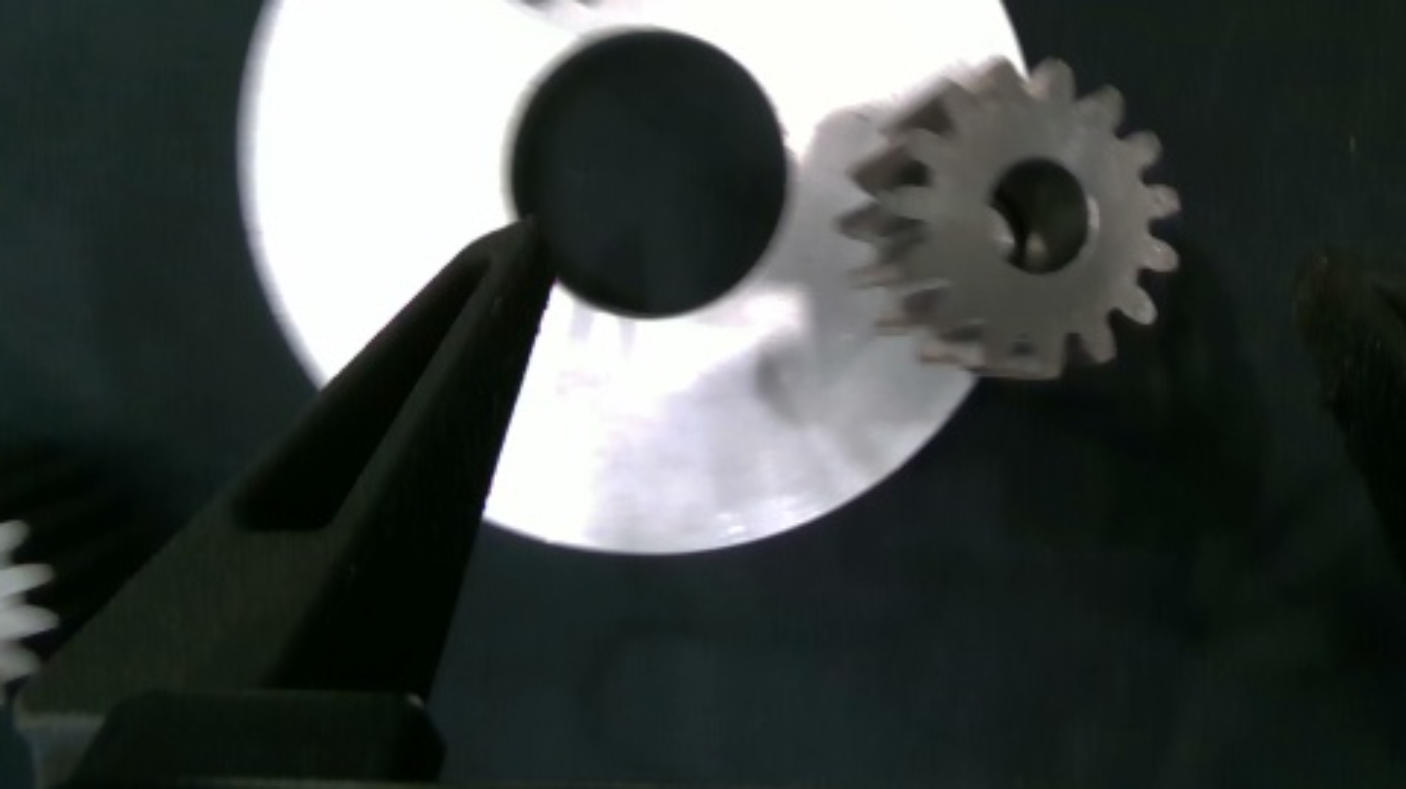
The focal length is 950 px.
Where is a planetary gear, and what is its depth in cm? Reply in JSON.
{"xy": [1009, 214], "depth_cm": 14.5}
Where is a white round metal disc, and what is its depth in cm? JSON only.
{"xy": [717, 419], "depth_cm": 16.9}
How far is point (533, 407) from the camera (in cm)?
16.8
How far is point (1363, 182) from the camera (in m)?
0.18
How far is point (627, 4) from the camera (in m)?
0.16
